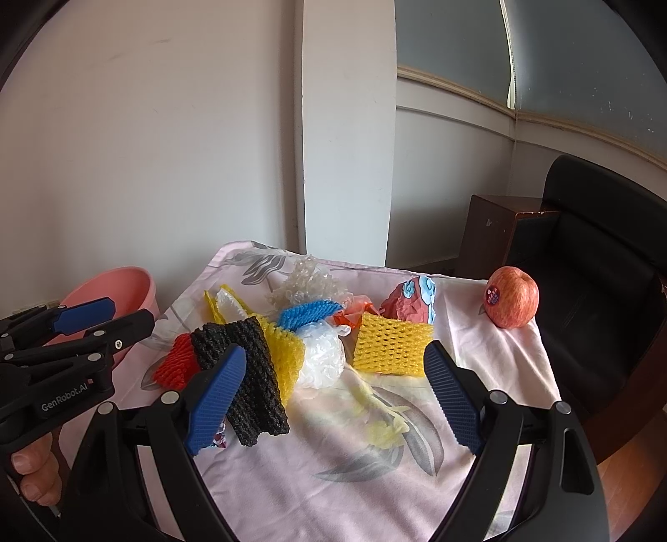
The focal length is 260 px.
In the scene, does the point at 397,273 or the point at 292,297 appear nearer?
the point at 292,297

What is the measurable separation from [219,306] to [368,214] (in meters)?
0.563

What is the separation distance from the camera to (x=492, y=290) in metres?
0.286

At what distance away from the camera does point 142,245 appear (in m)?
0.631

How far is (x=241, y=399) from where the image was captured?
0.529ft

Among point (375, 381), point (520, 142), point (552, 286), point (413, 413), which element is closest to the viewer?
point (413, 413)

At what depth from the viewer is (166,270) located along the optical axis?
0.702 m

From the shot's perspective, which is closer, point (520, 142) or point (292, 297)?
point (292, 297)

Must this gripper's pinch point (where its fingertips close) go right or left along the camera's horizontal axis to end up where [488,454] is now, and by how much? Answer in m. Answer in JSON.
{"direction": "right", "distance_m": 0.040}

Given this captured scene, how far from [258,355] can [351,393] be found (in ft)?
0.332

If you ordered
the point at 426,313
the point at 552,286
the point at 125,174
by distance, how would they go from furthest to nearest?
the point at 552,286 > the point at 125,174 > the point at 426,313

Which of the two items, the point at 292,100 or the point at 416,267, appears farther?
the point at 416,267

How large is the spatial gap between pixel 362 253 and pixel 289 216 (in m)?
0.257

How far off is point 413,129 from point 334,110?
49.3cm

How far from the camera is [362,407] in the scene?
21.1 cm

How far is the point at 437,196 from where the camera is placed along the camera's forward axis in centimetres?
111.5

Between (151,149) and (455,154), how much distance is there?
3.974 feet

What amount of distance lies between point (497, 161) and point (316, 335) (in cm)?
148.7

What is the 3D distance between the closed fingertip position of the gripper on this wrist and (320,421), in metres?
0.110

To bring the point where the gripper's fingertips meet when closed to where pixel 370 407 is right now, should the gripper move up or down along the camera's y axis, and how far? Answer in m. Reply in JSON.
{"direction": "down", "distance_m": 0.082}

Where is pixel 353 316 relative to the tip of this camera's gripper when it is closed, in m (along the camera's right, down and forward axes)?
(0.018, 0.007, 0.141)

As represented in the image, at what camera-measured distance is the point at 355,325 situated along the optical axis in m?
0.262

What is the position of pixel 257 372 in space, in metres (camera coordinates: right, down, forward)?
(-0.056, 0.071, 0.171)

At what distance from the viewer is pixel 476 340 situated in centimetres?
27.6

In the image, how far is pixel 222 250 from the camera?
43.7 centimetres

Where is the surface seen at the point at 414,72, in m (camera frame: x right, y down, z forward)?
(0.296, -0.747, 0.695)

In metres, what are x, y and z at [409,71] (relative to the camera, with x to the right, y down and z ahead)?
(0.272, -0.740, 0.690)
